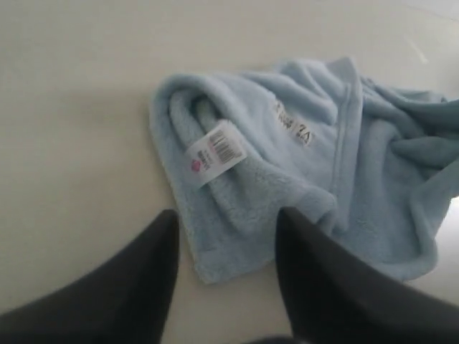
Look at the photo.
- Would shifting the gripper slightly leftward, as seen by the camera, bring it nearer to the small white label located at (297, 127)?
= no
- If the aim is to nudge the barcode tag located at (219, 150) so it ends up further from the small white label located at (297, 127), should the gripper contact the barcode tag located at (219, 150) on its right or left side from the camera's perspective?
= right
